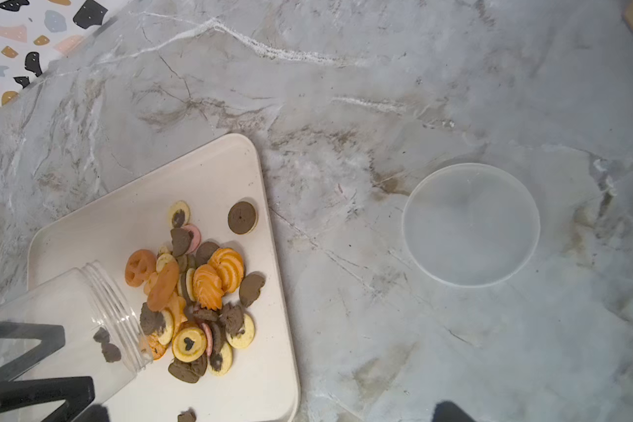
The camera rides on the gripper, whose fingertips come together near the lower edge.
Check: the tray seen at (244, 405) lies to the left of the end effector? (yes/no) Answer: Yes.
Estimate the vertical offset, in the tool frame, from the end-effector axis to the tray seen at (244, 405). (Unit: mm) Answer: Move 176 mm down.
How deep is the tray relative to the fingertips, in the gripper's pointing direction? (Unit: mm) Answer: 139 mm or so.
